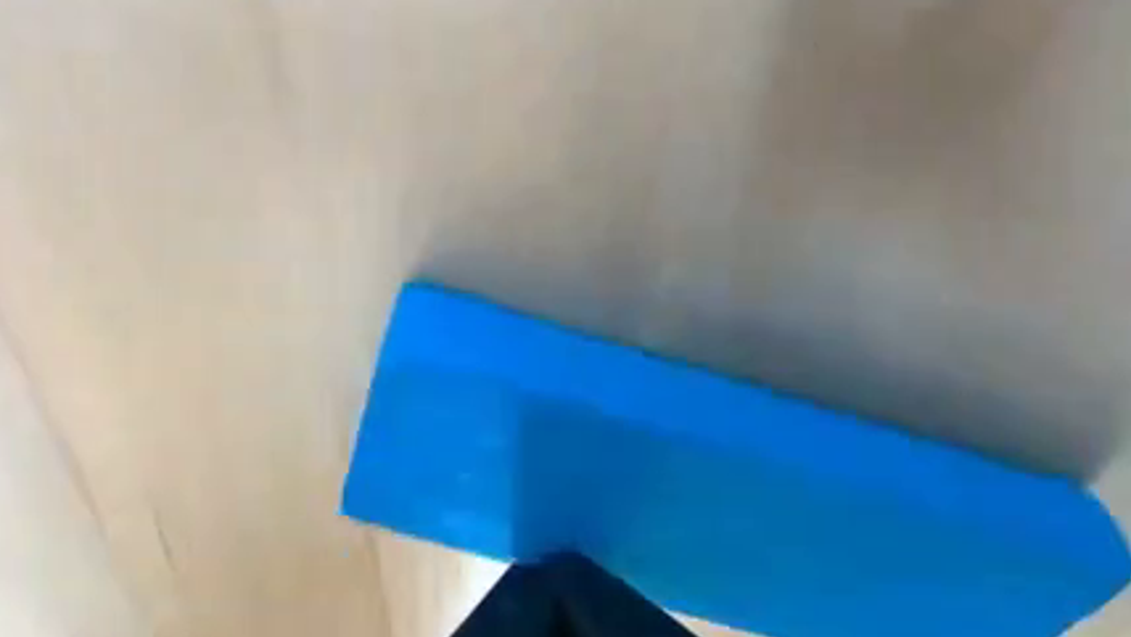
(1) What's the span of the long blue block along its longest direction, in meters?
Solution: 0.090 m
